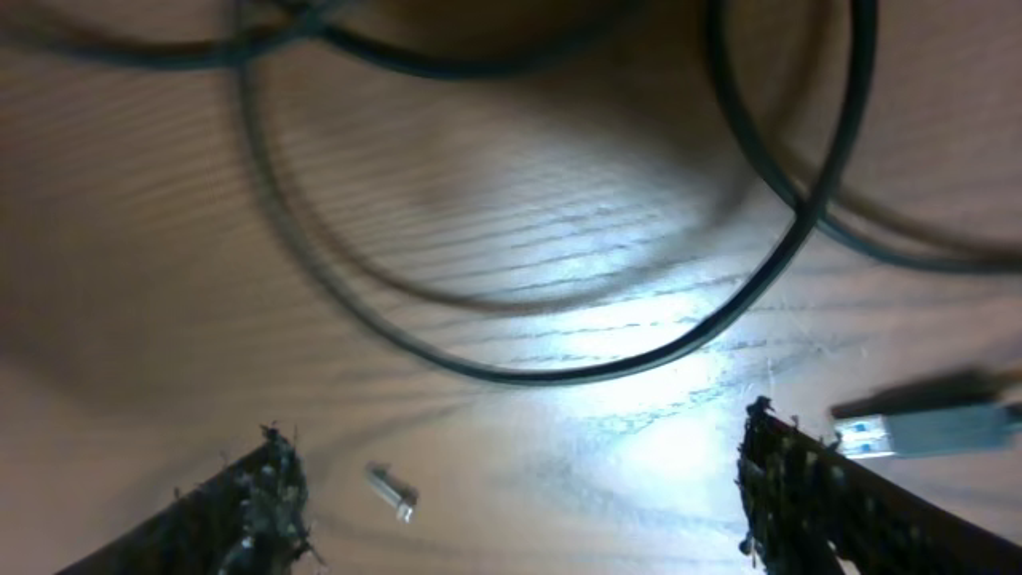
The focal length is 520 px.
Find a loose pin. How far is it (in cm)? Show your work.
Position in the image: (387, 491)
Opposite edges: (371, 462), (414, 512)
Apparent size = √((414 − 371)² + (512 − 462)²) = 66 px
Physical size ≈ 2.6 cm
Distance = focal length × physical size / apparent size = 520 × 2.6 / 66 = 20.5 cm
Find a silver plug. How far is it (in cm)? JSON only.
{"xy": [919, 430], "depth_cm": 14.6}
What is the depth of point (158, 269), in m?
0.174
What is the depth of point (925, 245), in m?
0.128
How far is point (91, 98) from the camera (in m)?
0.153
